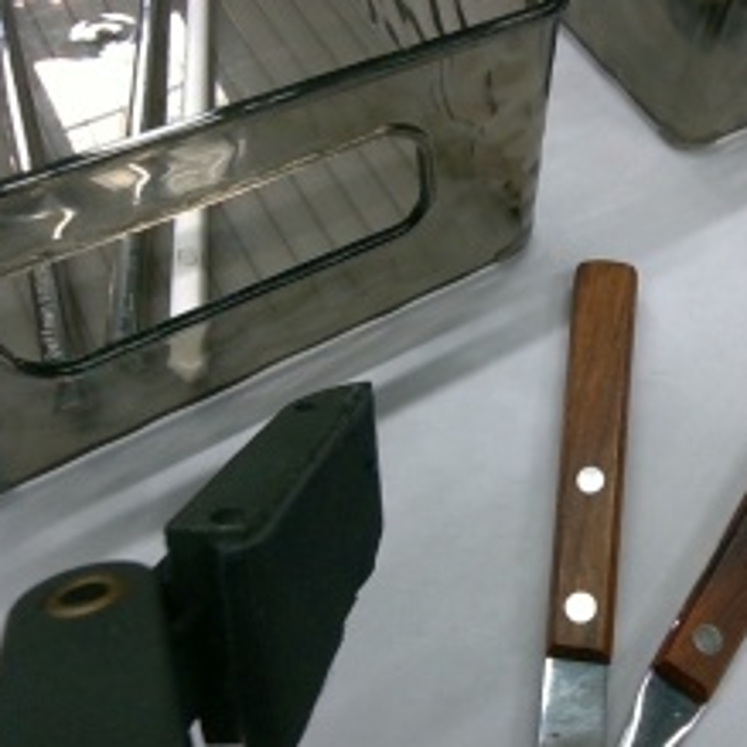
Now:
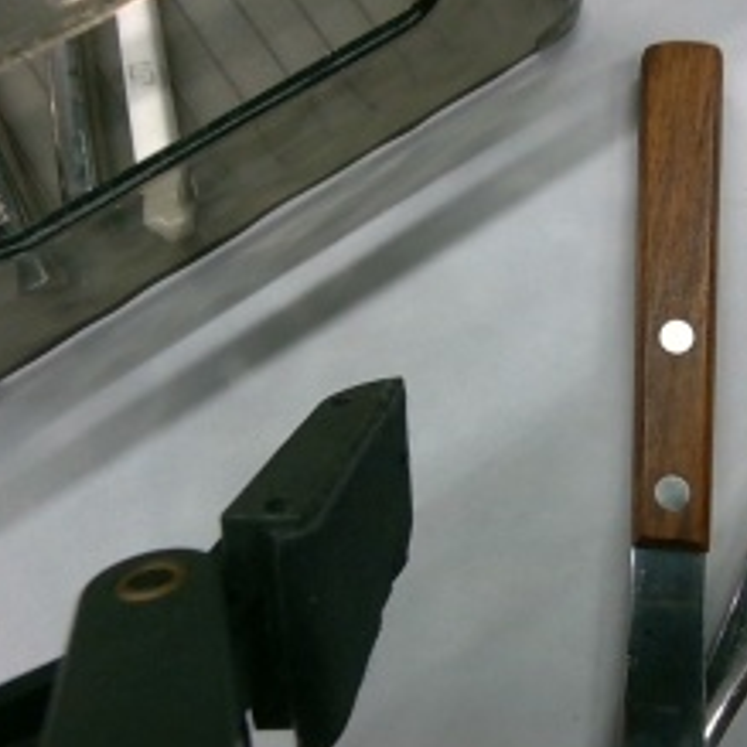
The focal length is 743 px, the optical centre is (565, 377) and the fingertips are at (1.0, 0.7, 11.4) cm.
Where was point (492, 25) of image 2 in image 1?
[462, 240]
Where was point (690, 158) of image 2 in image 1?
[608, 345]
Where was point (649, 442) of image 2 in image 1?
[564, 563]
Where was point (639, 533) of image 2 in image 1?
[551, 643]
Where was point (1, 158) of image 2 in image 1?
[63, 310]
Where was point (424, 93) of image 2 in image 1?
[404, 285]
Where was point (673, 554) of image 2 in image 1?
[580, 663]
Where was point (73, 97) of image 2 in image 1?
[129, 269]
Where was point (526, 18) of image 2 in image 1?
[489, 238]
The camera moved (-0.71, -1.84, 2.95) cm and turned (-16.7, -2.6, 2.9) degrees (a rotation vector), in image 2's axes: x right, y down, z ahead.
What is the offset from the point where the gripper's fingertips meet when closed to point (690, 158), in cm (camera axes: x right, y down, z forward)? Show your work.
In image 1: (608, 345)
Lens distortion: small
Without the rotation = (608, 345) rotated by (16.7, 2.6, -2.9) degrees = (638, 115)
Shift in x = 638 - 690 = -52 px
Pixels from centre = 638 - 565 = 73 px
Depth = (focal length × move right - pixels from centre × move ahead) / shift = (743 × (-0.71) - 73 × 2.95) / (-52) = (-527.53 - 215.35) / (-52) = -742.88 / (-52) = 14.3 cm
Right of the camera = (x - centre x) × depth / focal length = (690 - 565) × 14.3 / 743 = 2.4 cm
Down from the camera = (y - centre y) × depth / focal length = (158 - 377) × 14.3 / 743 = -4.2 cm
Offset = (right, down, depth) - fingertips = (2.4, -4.2, 14.3) - (1.0, 0.7, 11.4) = (1.4, -4.9, 2.9) cm
Would the fingertips close on that exact spot? no
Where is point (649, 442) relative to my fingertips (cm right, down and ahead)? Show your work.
In image 1: (564, 563)
Lens distortion: small
Without the rotation = (564, 563) rotated by (16.7, 2.6, -2.9) degrees = (601, 342)
Shift in y = 342 - 442 = -100 px
Pixels from centre = 342 - 377 = -35 px
Depth = (focal length × move down - pixels from centre × move ahead) / shift = (743 × (-1.84) - (-35) × 2.95) / (-100) = (-1367.12 - (-103.25)) / (-100) = -1263.87 / (-100) = 12.6 cm
Right of the camera = (x - centre x) × depth / focal length = (649 - 565) × 12.6 / 743 = 1.4 cm
Down from the camera = (y - centre y) × depth / focal length = (442 - 377) × 12.6 / 743 = 1.1 cm
Offset = (right, down, depth) - fingertips = (1.4, 1.1, 12.6) - (1.0, 0.7, 11.4) = (0.4, 0.4, 1.2) cm
Would the fingertips close on that exact spot? maybe
